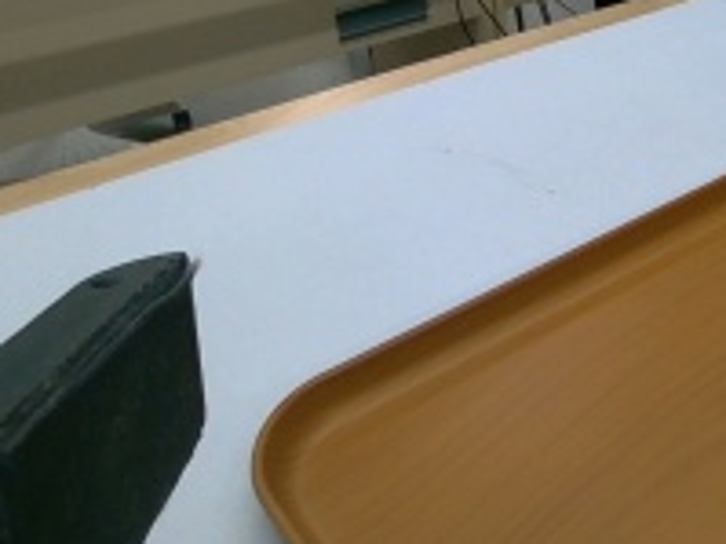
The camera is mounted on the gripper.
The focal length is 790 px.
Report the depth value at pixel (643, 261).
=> 274 mm.
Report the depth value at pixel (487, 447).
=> 213 mm.
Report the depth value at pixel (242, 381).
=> 258 mm.
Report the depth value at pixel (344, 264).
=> 310 mm.
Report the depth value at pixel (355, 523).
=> 199 mm.
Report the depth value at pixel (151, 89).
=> 1424 mm.
